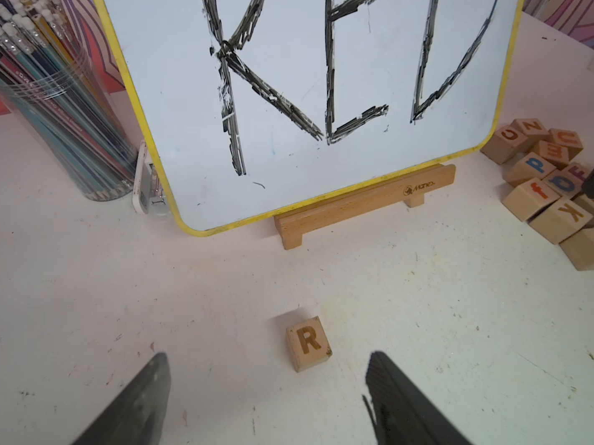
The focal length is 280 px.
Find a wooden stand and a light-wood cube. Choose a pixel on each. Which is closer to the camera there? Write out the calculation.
Wooden stand: at (407, 188), depth ≈ 27.4 cm
Light-wood cube: at (307, 341), depth ≈ 22.5 cm
Compare the depths: 22.5 < 27.4
Closer: light-wood cube
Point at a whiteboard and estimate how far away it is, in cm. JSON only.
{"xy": [338, 76], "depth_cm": 23.0}
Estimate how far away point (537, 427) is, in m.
0.21
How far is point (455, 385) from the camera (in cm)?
22.9
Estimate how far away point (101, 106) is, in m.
0.28
